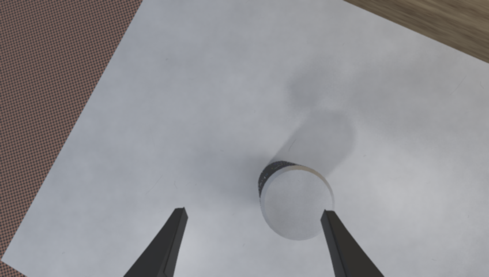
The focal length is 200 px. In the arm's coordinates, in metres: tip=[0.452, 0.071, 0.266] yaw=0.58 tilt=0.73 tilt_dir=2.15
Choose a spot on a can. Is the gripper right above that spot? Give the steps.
Can: at (294, 199)
Going straight down, the gripper lands at: (253, 177)
Gap right in the picture ≈ 0.040 m
Gap up in the picture ≈ -0.007 m
Picture right, in the arm's axes = (cos(yaw), sin(yaw)) = (cos(0.58), sin(0.58)) = (0.836, 0.548)
Picture up, in the arm's axes = (-sin(yaw), cos(yaw)) = (-0.548, 0.836)
Move = gap right * picture right + gap up * picture up = 0.040 * (0.836, 0.548) + (-0.007) * (-0.548, 0.836) = (0.037, 0.016) m
New position = tip + move = (0.452, 0.071) + (0.037, 0.016) = (0.489, 0.087) m
Distance to move = sqrt(0.037^2 + 0.016^2) = 0.040 m
Lined up (within 0.02 m)? 0.040 >= 0.02, so no
